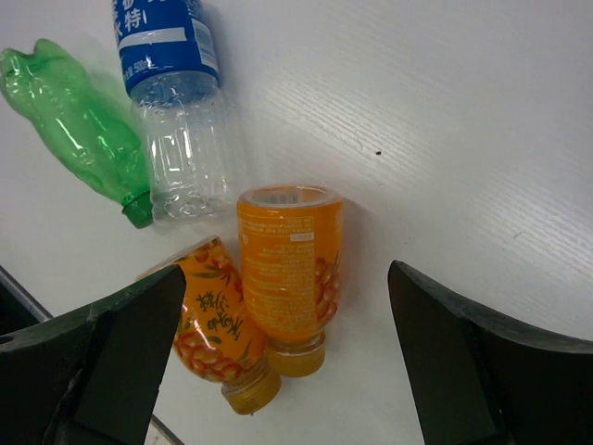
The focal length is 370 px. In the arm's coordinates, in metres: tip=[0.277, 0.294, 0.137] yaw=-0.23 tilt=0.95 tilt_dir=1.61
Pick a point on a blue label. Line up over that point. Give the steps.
Blue label: at (163, 36)
Going straight down, the gripper lands at: (322, 263)
Offset right in the picture ≈ -0.102 m
Offset up in the picture ≈ 0.141 m
Picture right, in the arm's axes = (cos(yaw), sin(yaw)) = (cos(-0.23), sin(-0.23)) = (0.974, -0.228)
Picture up, in the arm's axes = (-sin(yaw), cos(yaw)) = (0.228, 0.974)
Move = offset right × picture right + offset up × picture up = -0.102 × (0.974, -0.228) + 0.141 × (0.228, 0.974) = (-0.067, 0.161) m
Target = tip + move = (0.277, 0.294) + (-0.067, 0.161) = (0.210, 0.455) m
Distance to move = √((-0.067)² + 0.161²) = 0.174 m
Lined up before the move (within 0.02 m)? 0.174 ≥ 0.02, so no
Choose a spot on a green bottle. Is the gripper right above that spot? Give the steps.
Green bottle: at (46, 87)
Going straight down, the gripper lands at: (322, 263)
Offset right in the picture ≈ -0.208 m
Offset up in the picture ≈ 0.125 m
Picture right, in the arm's axes = (cos(yaw), sin(yaw)) = (cos(-0.23), sin(-0.23)) = (0.974, -0.228)
Picture up, in the arm's axes = (-sin(yaw), cos(yaw)) = (0.228, 0.974)
Move = offset right × picture right + offset up × picture up = -0.208 × (0.974, -0.228) + 0.125 × (0.228, 0.974) = (-0.174, 0.169) m
Target = tip + move = (0.277, 0.294) + (-0.174, 0.169) = (0.103, 0.463) m
Distance to move = √((-0.174)² + 0.169²) = 0.243 m
Lined up (within 0.02 m)? 0.243 ≥ 0.02, so no
